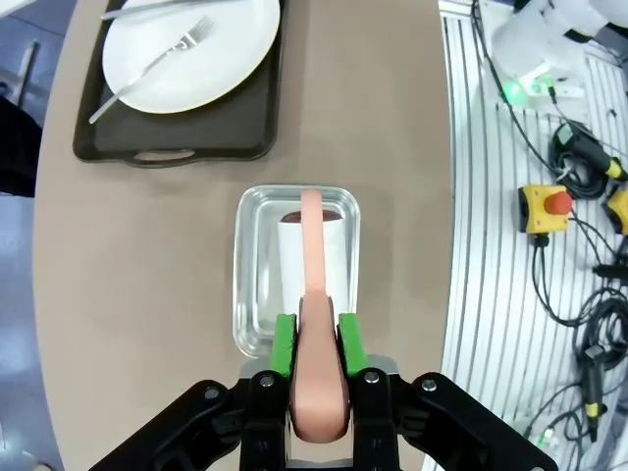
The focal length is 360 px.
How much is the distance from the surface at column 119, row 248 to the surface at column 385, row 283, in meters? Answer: I get 0.342 m.
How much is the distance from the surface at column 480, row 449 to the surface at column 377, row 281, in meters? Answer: I get 0.339 m.
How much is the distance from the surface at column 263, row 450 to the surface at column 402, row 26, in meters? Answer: I get 0.494 m.
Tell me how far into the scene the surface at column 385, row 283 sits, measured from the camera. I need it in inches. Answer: That's 16.3 in.
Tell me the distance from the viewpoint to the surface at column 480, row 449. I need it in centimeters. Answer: Maybe 7.6 cm.
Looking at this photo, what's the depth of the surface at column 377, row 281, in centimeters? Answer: Maybe 41.3 cm.
